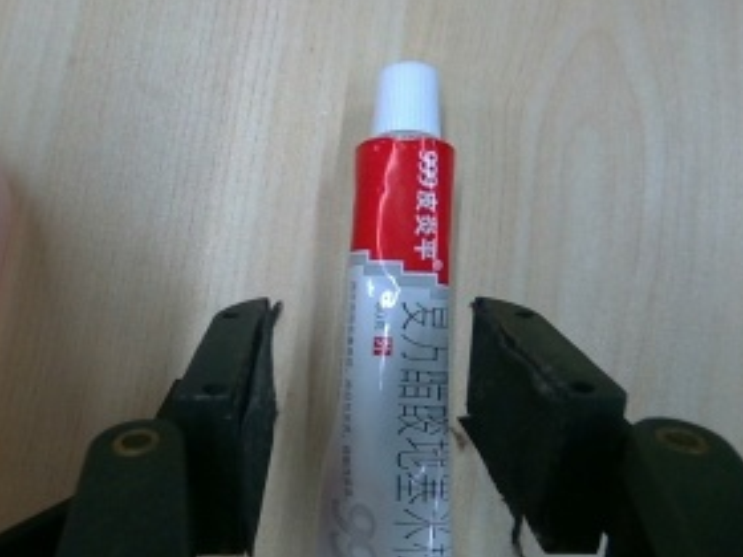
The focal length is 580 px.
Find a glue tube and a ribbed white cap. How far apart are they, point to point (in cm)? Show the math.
Glue tube: at (383, 547), depth ≈ 10.8 cm
Ribbed white cap: at (407, 112), depth ≈ 11.8 cm
Offset in the image plane ≈ 8.6 cm
Depth offset = 11.8 - 10.8 = 1.0 cm
Straight-line distance = √(offset in the image plane² + depth offset²) = √(8.6² + 1.0²) = 8.7 cm
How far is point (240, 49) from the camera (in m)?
0.141
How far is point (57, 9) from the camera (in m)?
0.143
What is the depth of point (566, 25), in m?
0.142
